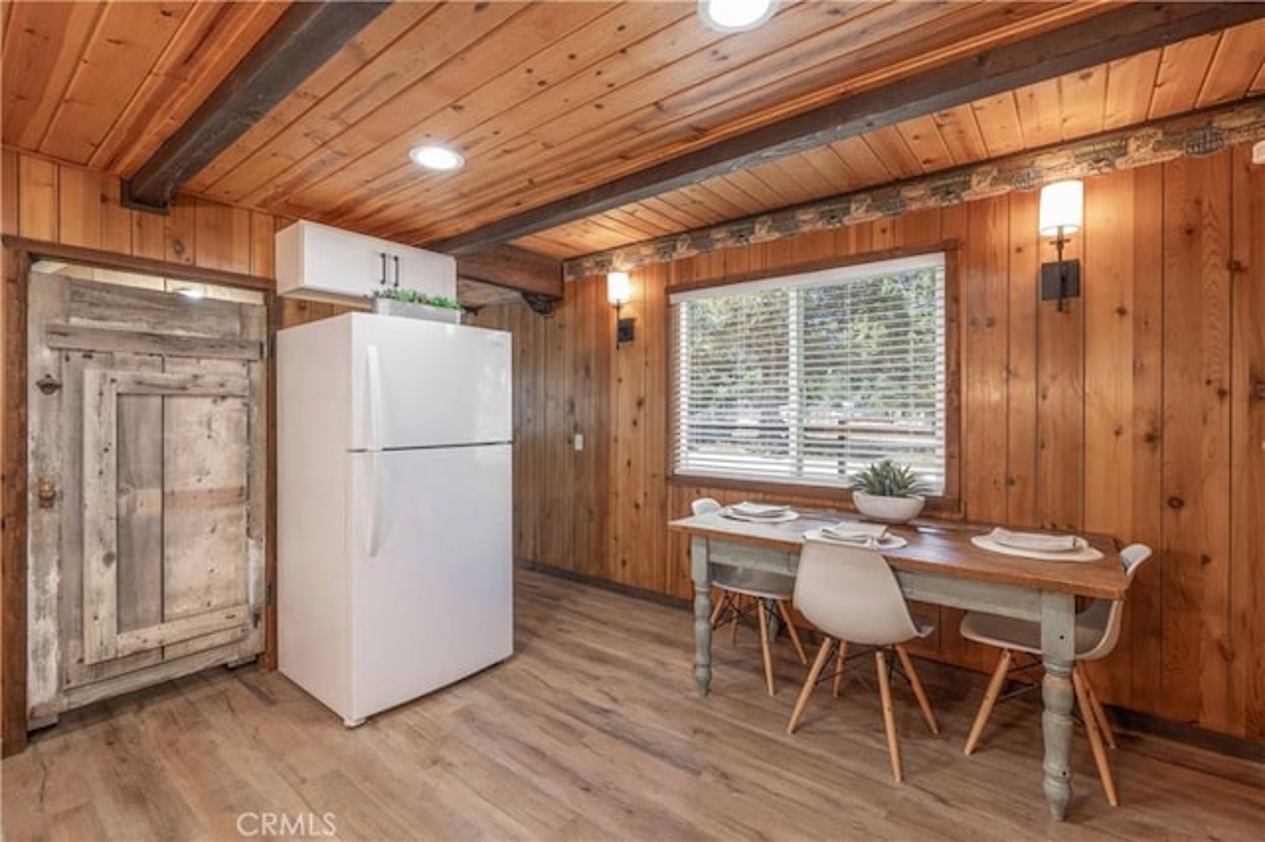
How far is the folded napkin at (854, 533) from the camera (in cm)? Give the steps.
Edge pixels: (821, 528), (886, 536)
True size ~ 26.6 cm
Size in the image = sqrt((886 - 821)**2 + (536 - 528)**2) = 65 px
Focal length ~ 570 px
Depth = focal length * true size / size in the image = 570 * 26.6 / 65 = 233.3 cm
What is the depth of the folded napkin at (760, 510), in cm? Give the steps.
Edge pixels: (725, 508), (795, 516)
True size ~ 35.4 cm
Size in the image = sqrt((795 - 725)**2 + (516 - 508)**2) = 70 px
Depth = focal length * true size / size in the image = 570 * 35.4 / 70 = 288.3 cm
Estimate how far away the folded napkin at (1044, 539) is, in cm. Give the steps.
Edge pixels: (988, 537), (1086, 546)
True size ~ 37.2 cm
Size in the image = sqrt((1086 - 988)**2 + (546 - 537)**2) = 98 px
Depth = focal length * true size / size in the image = 570 * 37.2 / 98 = 216.4 cm
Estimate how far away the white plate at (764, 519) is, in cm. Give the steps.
Edge pixels: (718, 514), (798, 516)
True size ~ 39.0 cm
Size in the image = sqrt((798 - 718)**2 + (516 - 514)**2) = 80 px
Depth = focal length * true size / size in the image = 570 * 39.0 / 80 = 277.9 cm
